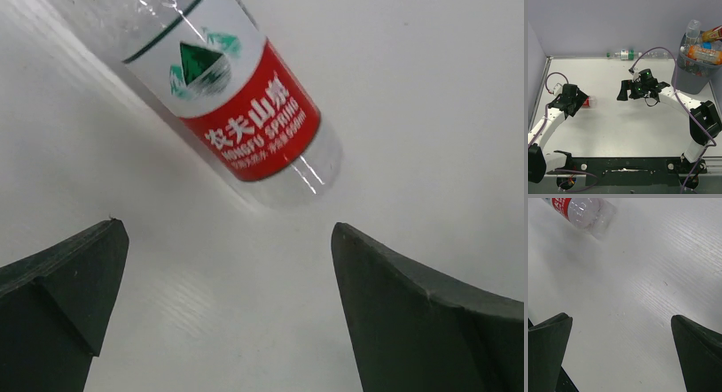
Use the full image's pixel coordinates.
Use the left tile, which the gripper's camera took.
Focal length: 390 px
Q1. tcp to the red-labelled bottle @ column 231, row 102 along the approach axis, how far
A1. approx. 0.066 meters

